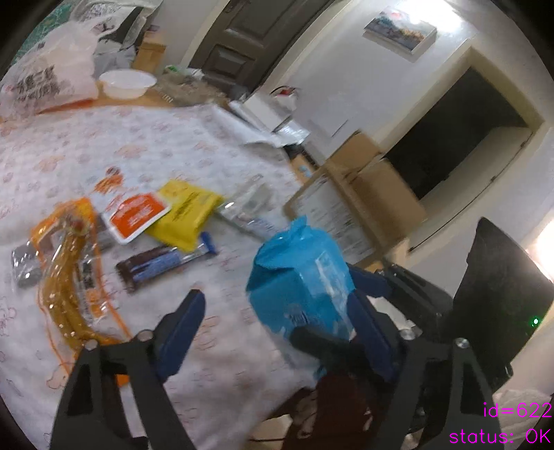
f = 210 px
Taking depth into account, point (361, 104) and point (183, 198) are 173 centimeters apart.
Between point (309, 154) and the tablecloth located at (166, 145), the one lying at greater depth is point (309, 154).
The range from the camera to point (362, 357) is 9 centimeters.
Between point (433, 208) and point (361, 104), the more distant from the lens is point (433, 208).
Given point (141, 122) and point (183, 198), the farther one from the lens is point (141, 122).
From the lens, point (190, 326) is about 9 centimeters away.
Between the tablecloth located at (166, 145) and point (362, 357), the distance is 36 centimeters.
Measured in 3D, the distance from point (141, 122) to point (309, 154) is 172 centimeters.
